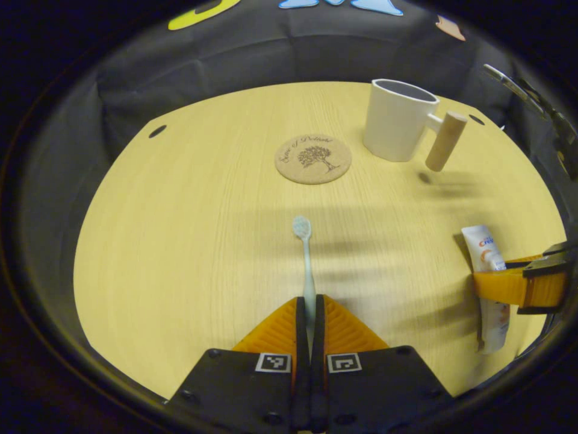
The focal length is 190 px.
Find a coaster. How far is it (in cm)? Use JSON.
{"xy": [313, 157], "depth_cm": 23.7}
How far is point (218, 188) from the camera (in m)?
0.228
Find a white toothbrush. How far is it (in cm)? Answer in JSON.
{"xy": [300, 225], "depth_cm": 19.3}
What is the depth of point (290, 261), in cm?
18.0
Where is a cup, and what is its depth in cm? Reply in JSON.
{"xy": [402, 104], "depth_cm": 15.4}
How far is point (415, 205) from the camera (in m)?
0.201
